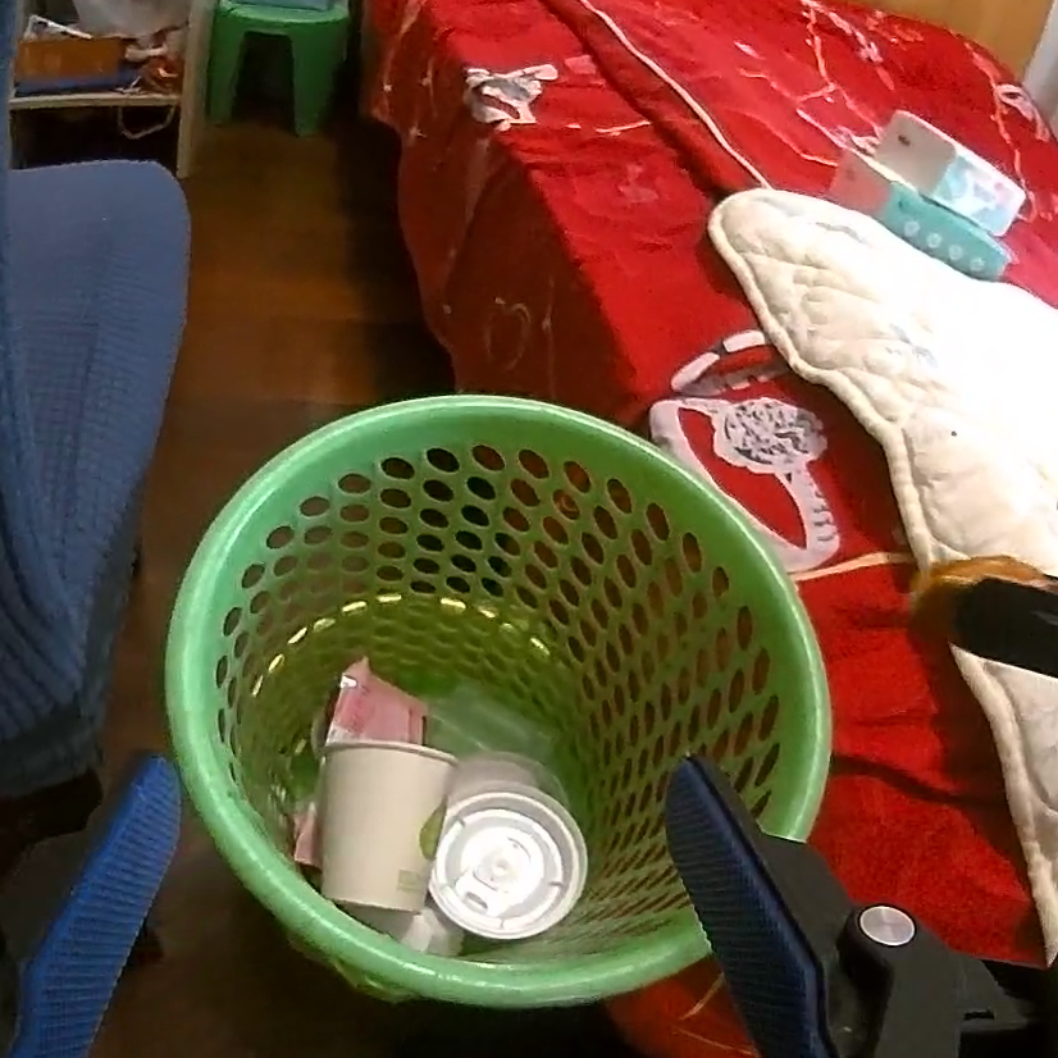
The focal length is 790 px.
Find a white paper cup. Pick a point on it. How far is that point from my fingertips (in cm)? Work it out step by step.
Where the fingertips would meet: pixel (421, 763), depth ≈ 13.1 cm
White paper cup: pixel (378, 790), depth ≈ 38.5 cm
Forward = object depth - fingertip depth = 38.5 - 13.1 = 25.4 cm
Right of the fingertips ≈ -2.2 cm
Down from the fingertips ≈ 8.3 cm
Distance = sqrt(forward^2 + right^2 + down^2) = sqrt(25.4^2 + (-2.2)^2 + 8.3^2) = 26.8 cm
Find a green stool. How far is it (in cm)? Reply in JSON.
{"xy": [314, 32], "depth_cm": 128.7}
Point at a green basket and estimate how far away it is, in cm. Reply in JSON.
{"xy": [520, 547], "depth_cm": 43.7}
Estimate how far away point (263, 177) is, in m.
1.34
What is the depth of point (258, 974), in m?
0.57
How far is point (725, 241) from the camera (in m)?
0.48
